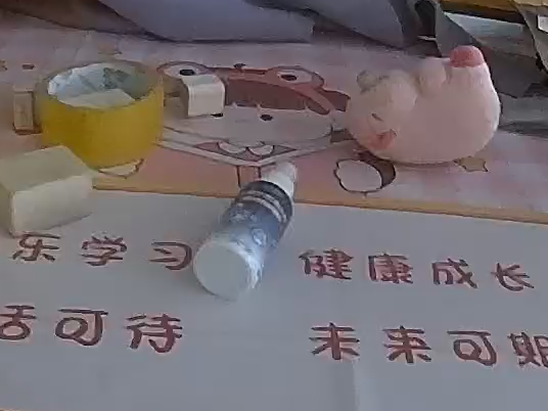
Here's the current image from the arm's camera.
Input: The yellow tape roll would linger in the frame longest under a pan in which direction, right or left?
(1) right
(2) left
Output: 2
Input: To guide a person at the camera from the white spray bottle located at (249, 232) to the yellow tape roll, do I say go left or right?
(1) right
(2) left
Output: 2
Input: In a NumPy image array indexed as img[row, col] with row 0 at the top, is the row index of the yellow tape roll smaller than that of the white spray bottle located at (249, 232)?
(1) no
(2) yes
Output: 2
